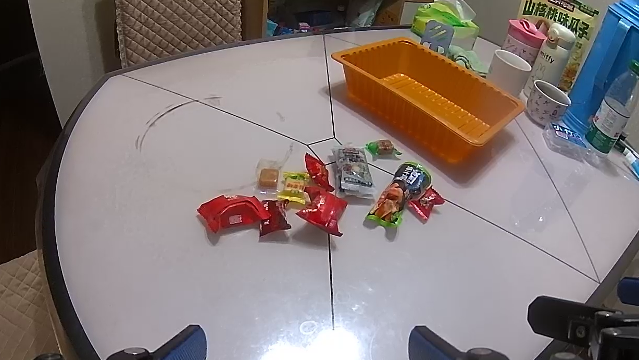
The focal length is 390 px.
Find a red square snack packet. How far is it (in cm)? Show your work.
Location: (223, 211)
Endpoints: (203, 218), (261, 203)
Span in the image = sqrt((261 - 203)^2 + (218 - 203)^2) = 60 px
True span ≈ 6.4 cm
Distance from the camera = focal length * true span / span in the image = 390 * 6.4 / 60 = 41.6 cm
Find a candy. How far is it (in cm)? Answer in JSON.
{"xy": [324, 211], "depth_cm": 40.3}
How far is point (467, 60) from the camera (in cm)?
71.0
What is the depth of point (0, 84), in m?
1.817
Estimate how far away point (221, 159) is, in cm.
48.5
